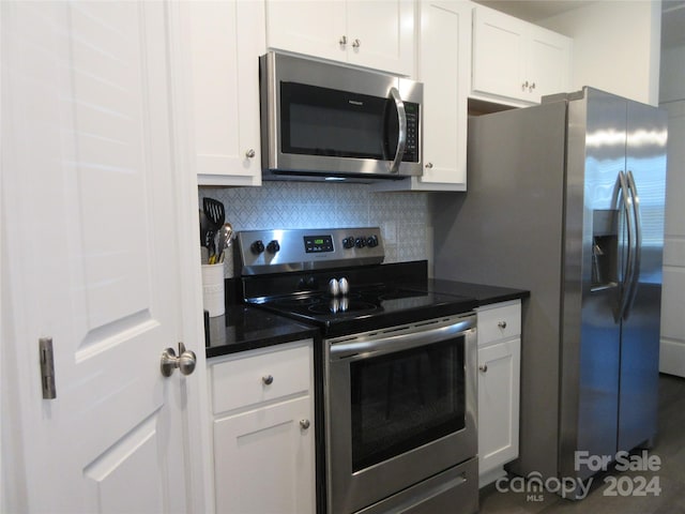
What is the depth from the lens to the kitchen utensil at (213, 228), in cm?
198.2
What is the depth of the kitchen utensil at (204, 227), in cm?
197.2
